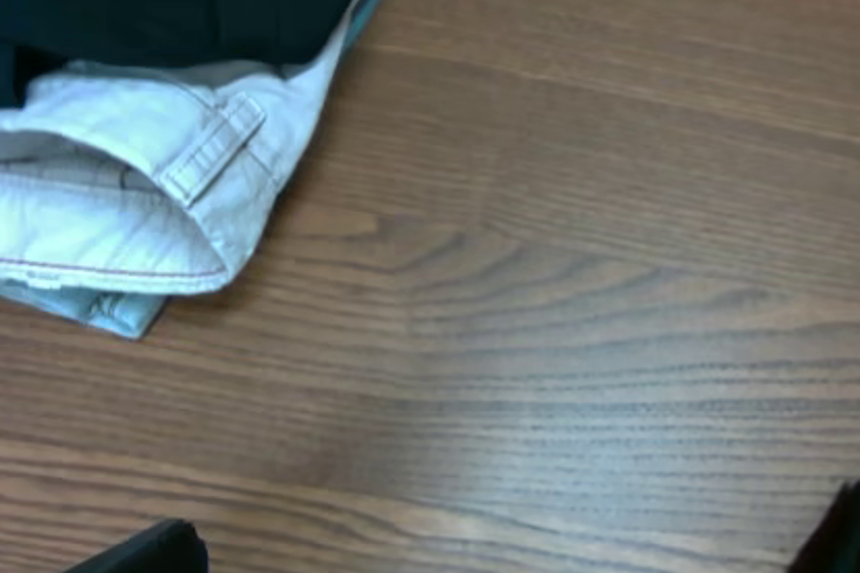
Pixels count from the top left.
1. If this photo were flipped vertically, which side would the cloth @ 100,192 be on, right or left?
left
2. Within the frame, could more equal-width items be lined up side by side to the left of the cloth @ 100,192 than to its right?
no
